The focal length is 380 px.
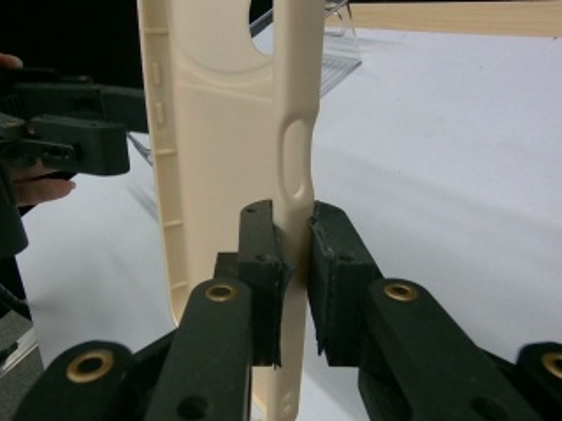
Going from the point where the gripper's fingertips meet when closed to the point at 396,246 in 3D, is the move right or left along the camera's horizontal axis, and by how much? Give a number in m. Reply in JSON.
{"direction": "right", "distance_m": 0.074}

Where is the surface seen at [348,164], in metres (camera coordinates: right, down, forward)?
(0.057, -0.040, 0.328)

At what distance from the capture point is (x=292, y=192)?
79mm

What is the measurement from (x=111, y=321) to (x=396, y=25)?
1.458 feet

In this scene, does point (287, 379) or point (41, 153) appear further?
point (41, 153)

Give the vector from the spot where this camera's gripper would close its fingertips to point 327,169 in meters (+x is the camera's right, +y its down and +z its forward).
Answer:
(0.038, -0.042, 0.221)

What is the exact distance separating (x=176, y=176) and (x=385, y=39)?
0.38m

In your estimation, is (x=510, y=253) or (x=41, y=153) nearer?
(x=41, y=153)

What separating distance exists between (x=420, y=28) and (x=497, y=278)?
1.069 ft

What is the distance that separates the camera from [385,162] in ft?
1.03

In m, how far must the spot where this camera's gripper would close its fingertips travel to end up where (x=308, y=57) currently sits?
0.06

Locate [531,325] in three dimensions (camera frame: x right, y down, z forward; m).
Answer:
(0.126, 0.058, 0.200)

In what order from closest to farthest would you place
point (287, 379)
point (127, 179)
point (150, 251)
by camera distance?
point (287, 379) → point (150, 251) → point (127, 179)

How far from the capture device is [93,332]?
1.006 ft

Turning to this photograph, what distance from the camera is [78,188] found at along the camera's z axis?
0.48m

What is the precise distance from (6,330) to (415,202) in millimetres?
1498

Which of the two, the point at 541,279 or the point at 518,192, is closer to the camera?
the point at 541,279

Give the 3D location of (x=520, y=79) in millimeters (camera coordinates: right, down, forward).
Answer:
(193, -106, 319)

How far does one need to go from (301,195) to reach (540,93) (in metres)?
0.31

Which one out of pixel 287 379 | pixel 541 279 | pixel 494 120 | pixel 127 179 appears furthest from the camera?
pixel 127 179

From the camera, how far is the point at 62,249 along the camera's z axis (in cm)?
40.5

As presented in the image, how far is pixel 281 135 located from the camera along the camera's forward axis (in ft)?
0.24

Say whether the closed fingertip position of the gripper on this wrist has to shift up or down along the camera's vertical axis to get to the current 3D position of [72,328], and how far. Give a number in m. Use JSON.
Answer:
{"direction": "down", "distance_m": 0.097}

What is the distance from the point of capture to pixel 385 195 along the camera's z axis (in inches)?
11.44

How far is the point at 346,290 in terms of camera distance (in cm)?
7.1

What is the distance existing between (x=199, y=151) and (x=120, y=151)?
6.5 centimetres

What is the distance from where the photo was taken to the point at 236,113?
96 mm
